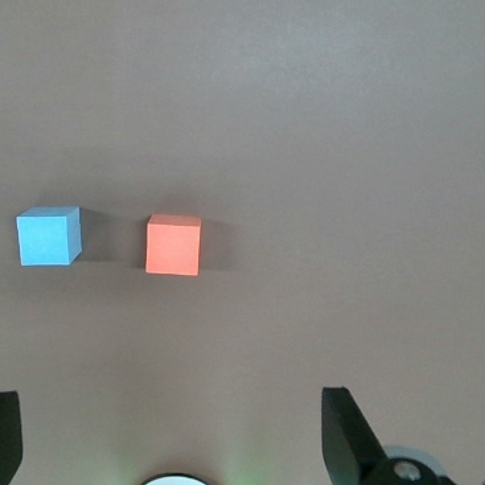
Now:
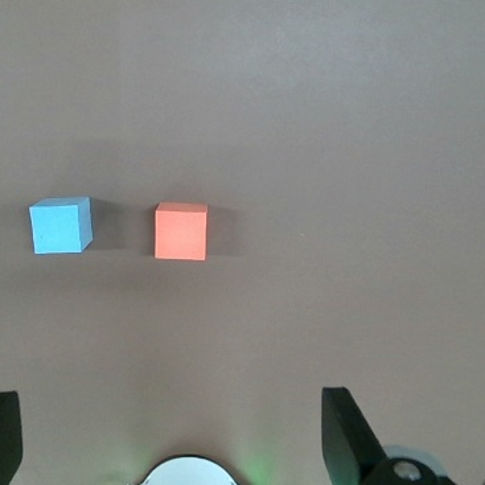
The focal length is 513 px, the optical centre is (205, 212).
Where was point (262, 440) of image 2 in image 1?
[252, 460]
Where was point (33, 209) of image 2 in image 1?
[20, 219]
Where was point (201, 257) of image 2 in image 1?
[193, 271]
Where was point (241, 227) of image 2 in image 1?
[235, 242]
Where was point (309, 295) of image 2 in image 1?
[304, 312]
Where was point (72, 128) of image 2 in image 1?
[62, 136]
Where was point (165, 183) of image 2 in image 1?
[158, 194]
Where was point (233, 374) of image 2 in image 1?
[224, 392]
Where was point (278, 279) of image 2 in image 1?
[272, 295]
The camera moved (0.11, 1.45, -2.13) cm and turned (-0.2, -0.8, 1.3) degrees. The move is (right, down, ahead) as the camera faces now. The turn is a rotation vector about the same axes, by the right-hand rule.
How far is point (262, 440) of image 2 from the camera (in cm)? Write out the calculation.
In image 1: (252, 460)
Lens distortion: small
Corrected for the turn = (252, 460) rotated by (0.2, 0.8, -1.3) degrees = (265, 457)
Parallax in y = 457 - 440 = 17 px
Pixels from centre = 457 - 212 = 245 px
Depth = (focal length * move down - pixels from centre * move ahead) / parallax = (513 * 1.45 - 245 * (-2.13)) / 17 = (743.85 - (-521.85)) / 17 = 1265.7 / 17 = 74.5 cm
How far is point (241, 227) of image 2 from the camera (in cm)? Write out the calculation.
In image 1: (235, 242)
Lens distortion: small
Corrected for the turn = (235, 242) rotated by (0.2, 0.8, -1.3) degrees = (243, 239)
Parallax in y = 239 - 227 = 12 px
Pixels from centre = 239 - 212 = 27 px
Depth = (focal length * move down - pixels from centre * move ahead) / parallax = (513 * 1.45 - 27 * (-2.13)) / 12 = (743.85 - (-57.51)) / 12 = 801.36 / 12 = 66.8 cm
